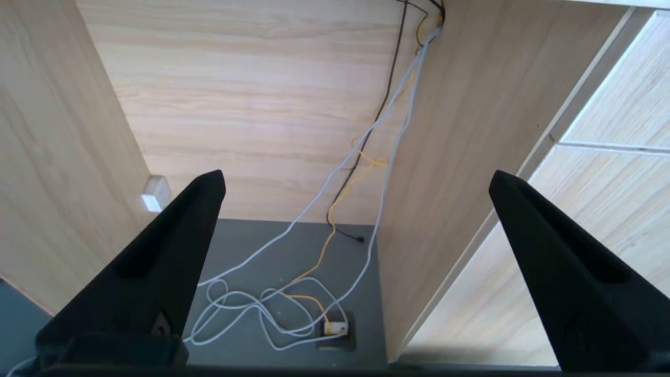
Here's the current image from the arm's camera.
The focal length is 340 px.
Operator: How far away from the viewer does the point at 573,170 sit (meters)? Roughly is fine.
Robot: ~0.37 m.
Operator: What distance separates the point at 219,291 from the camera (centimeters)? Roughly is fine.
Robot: ~106 cm.
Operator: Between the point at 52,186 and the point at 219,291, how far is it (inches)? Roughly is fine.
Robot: ~20 in.
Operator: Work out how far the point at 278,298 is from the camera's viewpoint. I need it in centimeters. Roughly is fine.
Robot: ~106 cm.
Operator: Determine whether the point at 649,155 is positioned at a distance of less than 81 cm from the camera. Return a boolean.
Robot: True
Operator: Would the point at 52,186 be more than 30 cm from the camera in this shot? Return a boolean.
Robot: True
